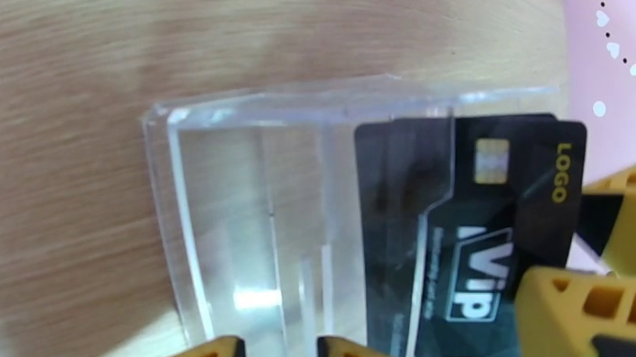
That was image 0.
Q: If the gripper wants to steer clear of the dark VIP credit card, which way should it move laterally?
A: Left.
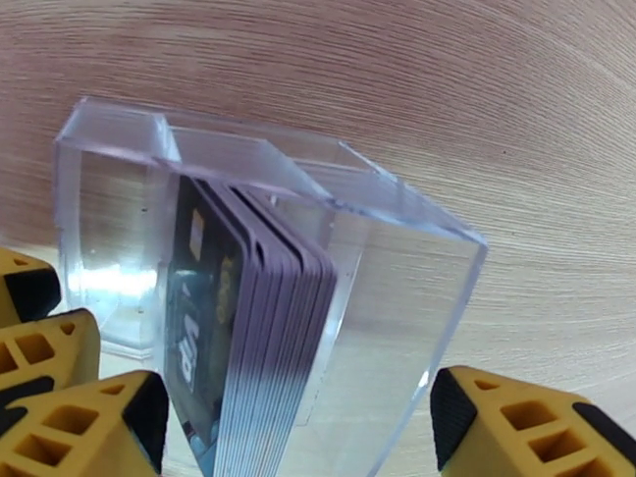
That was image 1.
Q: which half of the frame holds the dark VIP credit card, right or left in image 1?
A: Left.
